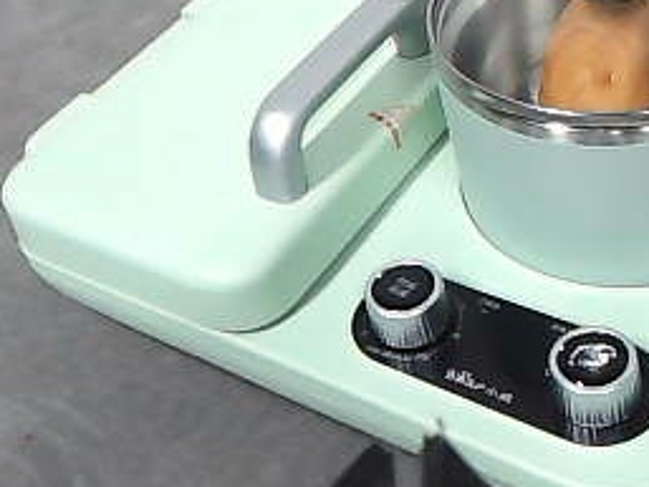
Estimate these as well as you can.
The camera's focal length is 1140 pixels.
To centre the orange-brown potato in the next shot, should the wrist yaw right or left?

right

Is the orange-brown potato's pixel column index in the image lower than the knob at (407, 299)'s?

no

